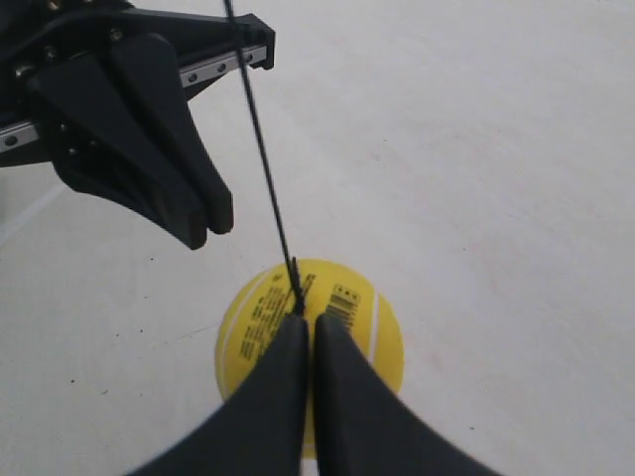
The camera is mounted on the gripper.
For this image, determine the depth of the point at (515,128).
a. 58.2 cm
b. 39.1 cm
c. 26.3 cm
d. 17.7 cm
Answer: b.
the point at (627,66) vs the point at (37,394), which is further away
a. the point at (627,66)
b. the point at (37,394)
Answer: a.
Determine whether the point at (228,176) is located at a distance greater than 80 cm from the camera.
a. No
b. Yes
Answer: a.
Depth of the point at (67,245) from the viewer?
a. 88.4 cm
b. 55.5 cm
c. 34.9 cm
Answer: c.
